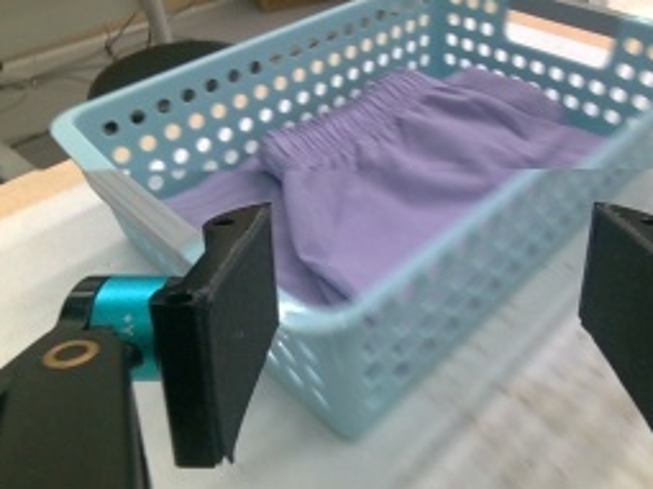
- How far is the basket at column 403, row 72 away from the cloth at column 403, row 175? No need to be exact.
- approx. 10 cm
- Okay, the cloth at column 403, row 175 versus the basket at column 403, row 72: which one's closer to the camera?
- the cloth
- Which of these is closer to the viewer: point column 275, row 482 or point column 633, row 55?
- point column 275, row 482
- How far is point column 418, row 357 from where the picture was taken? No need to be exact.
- approx. 22 cm
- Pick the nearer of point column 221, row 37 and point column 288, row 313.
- point column 288, row 313
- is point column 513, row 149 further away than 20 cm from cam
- yes
